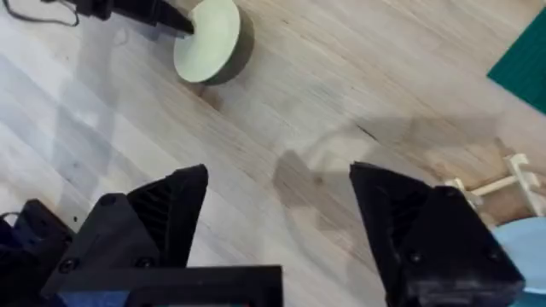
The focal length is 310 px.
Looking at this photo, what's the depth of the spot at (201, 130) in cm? ~42.9 centimetres
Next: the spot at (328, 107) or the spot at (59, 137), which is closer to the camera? the spot at (328, 107)
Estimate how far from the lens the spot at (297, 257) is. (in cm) ~40.5 centimetres
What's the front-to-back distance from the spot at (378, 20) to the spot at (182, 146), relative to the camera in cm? ~6.2 centimetres
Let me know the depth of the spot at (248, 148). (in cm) ~41.5 centimetres
